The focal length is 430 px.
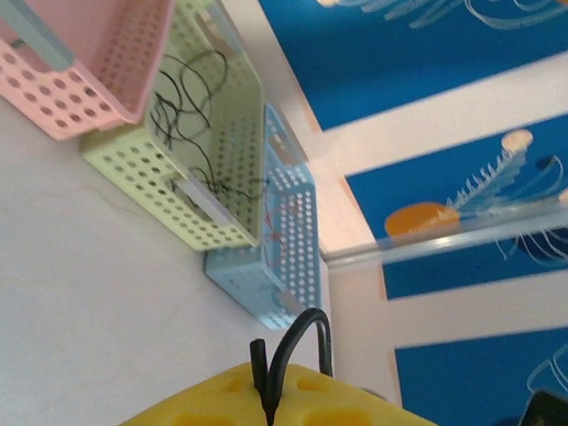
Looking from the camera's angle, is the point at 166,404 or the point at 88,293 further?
the point at 88,293

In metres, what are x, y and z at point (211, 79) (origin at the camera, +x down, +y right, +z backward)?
(-0.195, -0.106, -0.634)

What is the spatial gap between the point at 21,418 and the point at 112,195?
0.669 ft

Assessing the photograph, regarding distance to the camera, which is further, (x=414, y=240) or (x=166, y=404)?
(x=414, y=240)

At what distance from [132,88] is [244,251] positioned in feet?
0.730

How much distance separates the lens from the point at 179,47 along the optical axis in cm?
58.9

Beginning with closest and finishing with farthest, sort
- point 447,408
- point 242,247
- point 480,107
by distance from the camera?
point 242,247, point 480,107, point 447,408

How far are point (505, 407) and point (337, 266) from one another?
17.91 inches

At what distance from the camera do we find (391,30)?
2.032ft

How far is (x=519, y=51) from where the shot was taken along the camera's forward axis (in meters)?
0.647

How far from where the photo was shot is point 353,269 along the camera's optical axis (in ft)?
3.508

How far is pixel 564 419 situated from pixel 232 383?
0.769 ft

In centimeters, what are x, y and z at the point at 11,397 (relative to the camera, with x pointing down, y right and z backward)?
(11.9, -17.6, -26.6)

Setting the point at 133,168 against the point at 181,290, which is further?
the point at 181,290

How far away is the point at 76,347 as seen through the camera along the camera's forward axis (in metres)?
0.323

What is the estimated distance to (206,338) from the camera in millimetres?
494

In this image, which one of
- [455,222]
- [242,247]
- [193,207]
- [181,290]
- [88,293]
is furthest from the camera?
[455,222]

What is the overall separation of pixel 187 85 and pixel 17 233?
0.359m

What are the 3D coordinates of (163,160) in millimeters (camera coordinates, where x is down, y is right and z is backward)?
(-46, -105, -375)

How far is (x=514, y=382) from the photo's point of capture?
80.0 cm

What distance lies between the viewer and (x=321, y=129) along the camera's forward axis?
764mm

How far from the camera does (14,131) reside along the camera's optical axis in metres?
0.320

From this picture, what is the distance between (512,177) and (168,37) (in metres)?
0.687
